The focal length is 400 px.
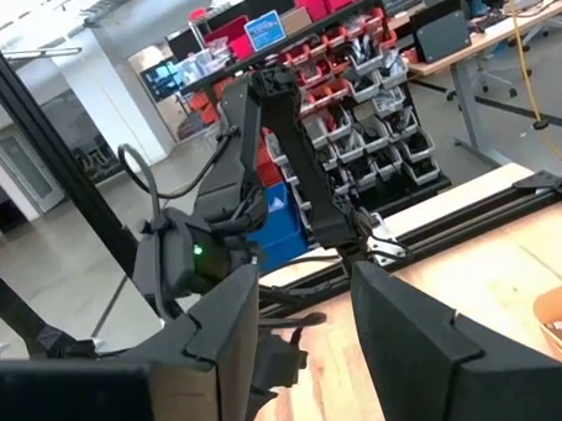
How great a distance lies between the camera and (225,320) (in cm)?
7.0

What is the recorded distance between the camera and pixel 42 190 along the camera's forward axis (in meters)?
5.40

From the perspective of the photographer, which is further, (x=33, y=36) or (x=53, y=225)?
(x=53, y=225)

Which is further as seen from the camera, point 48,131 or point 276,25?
point 276,25

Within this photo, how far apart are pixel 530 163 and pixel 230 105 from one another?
96.64 inches

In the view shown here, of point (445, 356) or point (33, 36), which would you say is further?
point (33, 36)

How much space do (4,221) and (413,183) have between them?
538.8cm

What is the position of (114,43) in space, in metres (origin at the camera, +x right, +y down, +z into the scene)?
(-2.156, -2.152, 5.029)

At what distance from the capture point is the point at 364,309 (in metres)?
0.09

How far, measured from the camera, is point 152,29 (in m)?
4.97

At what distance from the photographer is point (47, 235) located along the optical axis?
5.51 meters

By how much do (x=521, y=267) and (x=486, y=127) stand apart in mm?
2810

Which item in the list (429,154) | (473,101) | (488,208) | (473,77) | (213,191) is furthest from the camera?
(473,77)

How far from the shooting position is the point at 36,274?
15.582 feet

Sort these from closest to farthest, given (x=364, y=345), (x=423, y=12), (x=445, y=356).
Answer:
(x=445, y=356) → (x=364, y=345) → (x=423, y=12)

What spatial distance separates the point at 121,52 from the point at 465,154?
14.361 feet

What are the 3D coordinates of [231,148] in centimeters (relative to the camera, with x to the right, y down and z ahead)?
(-5.8, -7.2, 46.4)

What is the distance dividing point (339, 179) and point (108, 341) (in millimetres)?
1936

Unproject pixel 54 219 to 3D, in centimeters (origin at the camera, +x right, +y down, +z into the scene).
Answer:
(-340.1, 13.1, 582.6)

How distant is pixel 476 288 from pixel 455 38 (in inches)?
75.88

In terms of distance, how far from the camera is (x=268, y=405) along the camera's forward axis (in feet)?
1.98

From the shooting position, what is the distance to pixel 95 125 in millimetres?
5377

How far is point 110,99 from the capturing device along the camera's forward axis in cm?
527.4
